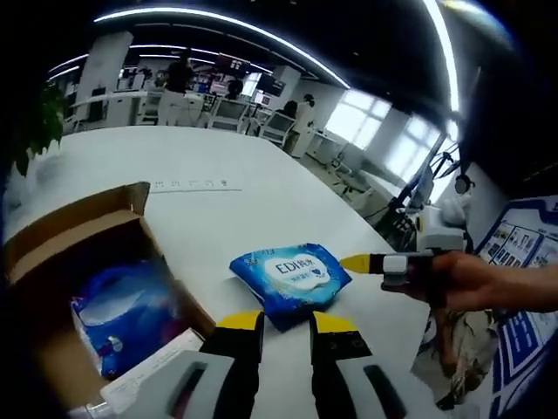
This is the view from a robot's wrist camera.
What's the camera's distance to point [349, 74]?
The range from the camera to point [349, 74] is 313.7 cm.
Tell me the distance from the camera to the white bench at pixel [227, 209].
In camera coordinates, the white bench at pixel [227, 209] has a depth of 36.9 cm.
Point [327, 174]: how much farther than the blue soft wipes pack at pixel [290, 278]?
The depth offset of point [327, 174] relative to the blue soft wipes pack at pixel [290, 278] is 327.5 cm.
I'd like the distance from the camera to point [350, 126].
By my estimate, point [350, 126] is 382.7 cm from the camera.
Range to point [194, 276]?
In this image, the depth of point [194, 276] is roughly 22.7 cm.
